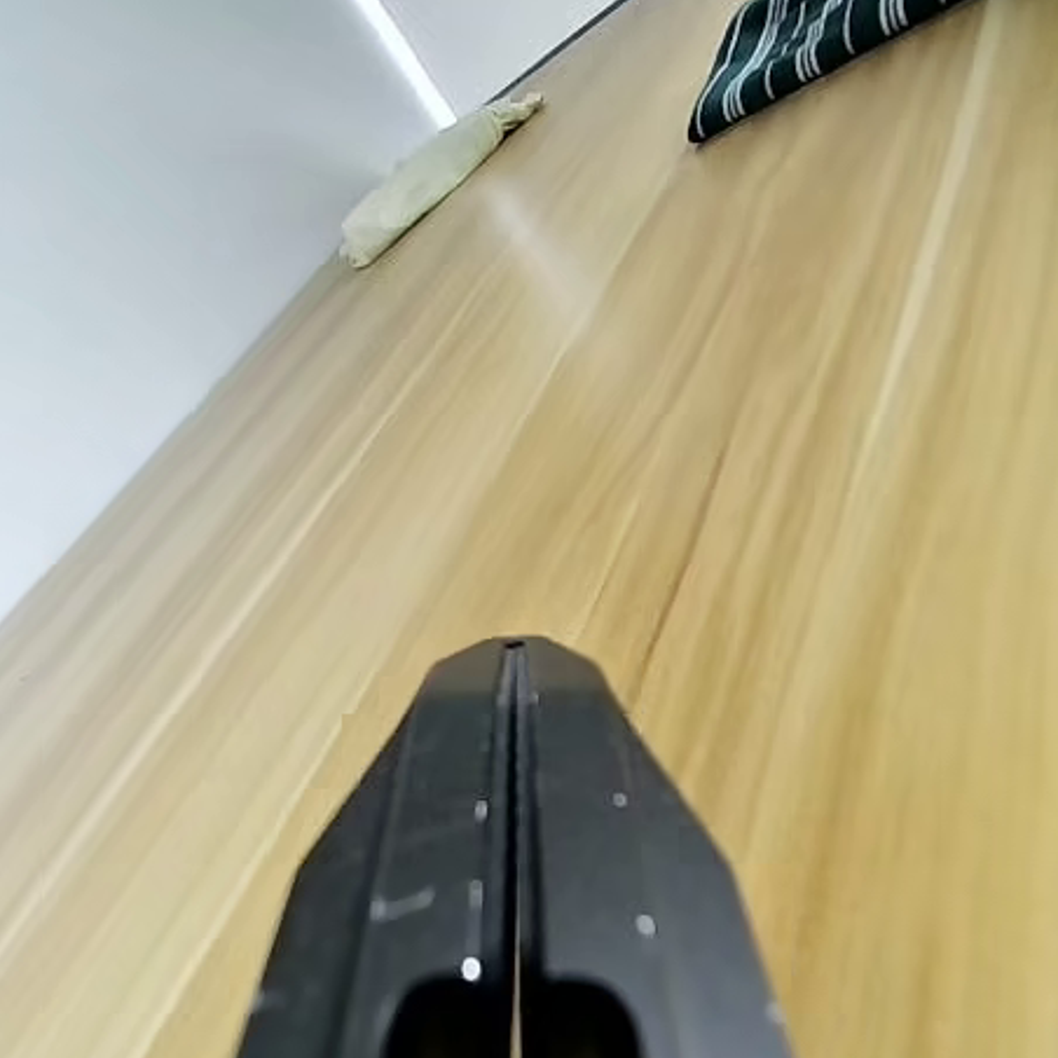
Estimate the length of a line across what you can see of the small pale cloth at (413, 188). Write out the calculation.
Physical size ≈ 20.9 cm
Opposite edges: (340, 253), (511, 101)
Size in pixels = √((511 − 340)² + (253 − 101)²) = 229 px
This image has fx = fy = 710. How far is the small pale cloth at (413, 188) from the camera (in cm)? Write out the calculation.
Distance = focal length × physical size ÷ size in pixels = 710 × 20.9 ÷ 229 = 64.8 cm
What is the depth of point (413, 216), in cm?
65.5
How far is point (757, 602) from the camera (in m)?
0.151
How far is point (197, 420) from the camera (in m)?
0.674
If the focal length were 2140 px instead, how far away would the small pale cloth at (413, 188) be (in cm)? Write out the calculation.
Distance = focal length × physical size ÷ size in pixels = 2140 × 20.9 ÷ 229 = 195.3 cm
